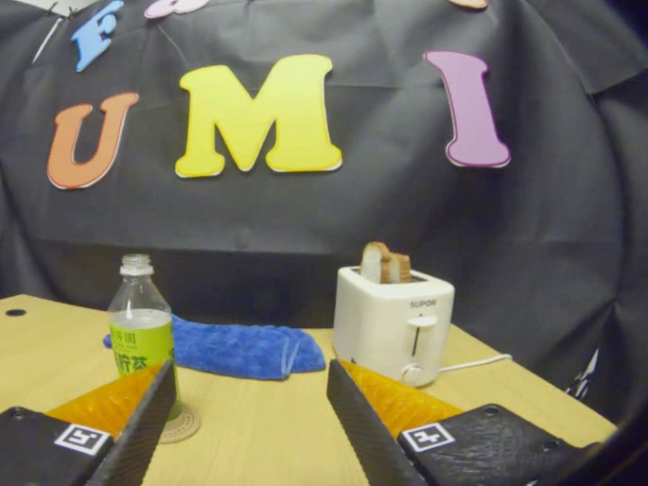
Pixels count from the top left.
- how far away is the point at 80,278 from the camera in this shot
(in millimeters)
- 590mm
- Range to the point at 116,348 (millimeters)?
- 206mm
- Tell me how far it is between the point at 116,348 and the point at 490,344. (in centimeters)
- 67.6cm
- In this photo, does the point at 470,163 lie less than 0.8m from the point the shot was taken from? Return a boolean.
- True
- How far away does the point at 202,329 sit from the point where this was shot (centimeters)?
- 50.9cm
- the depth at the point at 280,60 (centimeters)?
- 59.3cm
